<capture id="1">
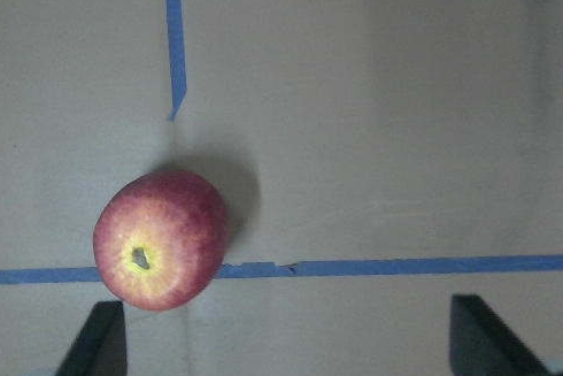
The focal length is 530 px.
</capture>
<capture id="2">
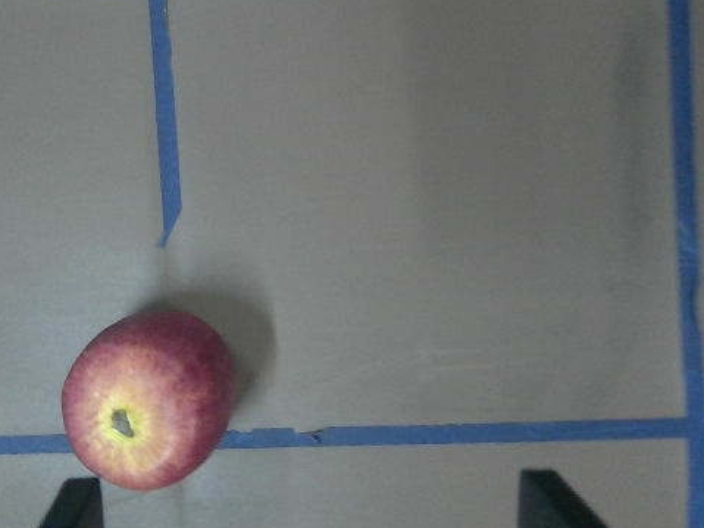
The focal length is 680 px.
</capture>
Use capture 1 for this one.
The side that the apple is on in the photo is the left.
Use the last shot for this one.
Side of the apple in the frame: left.
